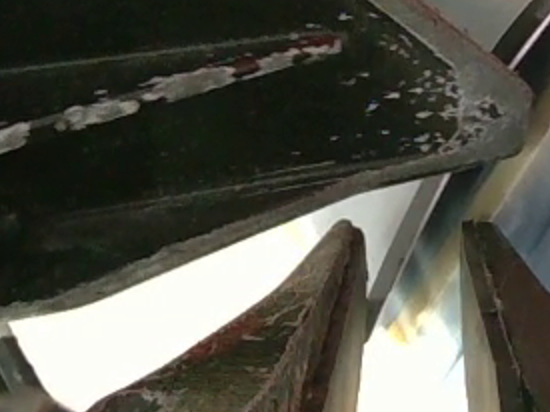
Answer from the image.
sensor-to-spot at 233,35 distance	0.107 metres
the spot at 467,125 depth estimate	0.124 metres
the spot at 83,91 range from camera	0.102 metres
the spot at 213,281 range from camera	0.259 metres
distance to the spot at 409,323 minus distance to the spot at 211,25	0.066 metres
the spot at 473,61 depth	0.118 metres
